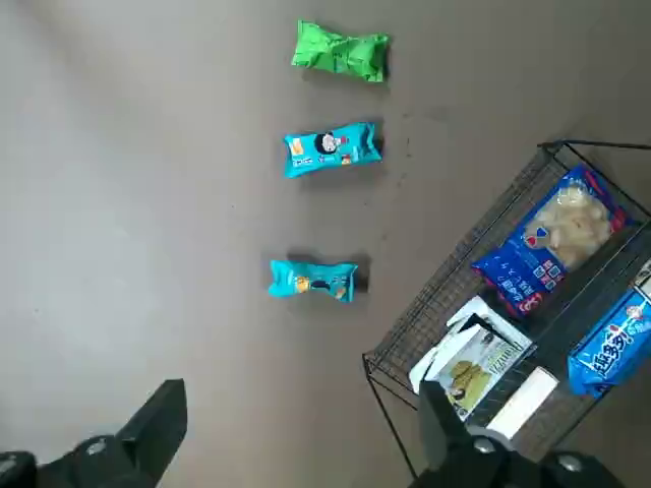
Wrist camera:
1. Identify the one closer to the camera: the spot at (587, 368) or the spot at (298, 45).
the spot at (587, 368)
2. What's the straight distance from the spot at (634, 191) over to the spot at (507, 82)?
23.8 cm
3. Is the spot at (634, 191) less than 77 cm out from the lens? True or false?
true
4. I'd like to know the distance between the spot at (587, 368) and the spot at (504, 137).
31.4 cm
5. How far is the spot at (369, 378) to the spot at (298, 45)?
48.2 cm
